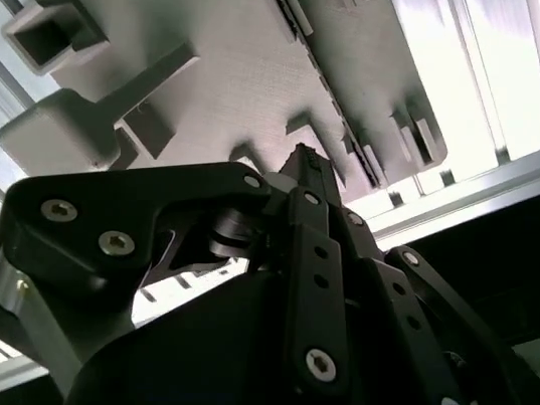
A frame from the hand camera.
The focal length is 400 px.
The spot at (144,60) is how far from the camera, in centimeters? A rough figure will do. 25 cm
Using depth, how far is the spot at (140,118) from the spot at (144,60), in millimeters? 38 mm
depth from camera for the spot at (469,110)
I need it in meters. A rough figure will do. 0.26 m
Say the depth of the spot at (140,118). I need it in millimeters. 247 mm
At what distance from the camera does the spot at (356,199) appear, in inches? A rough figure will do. 12 in
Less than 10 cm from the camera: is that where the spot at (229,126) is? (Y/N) N
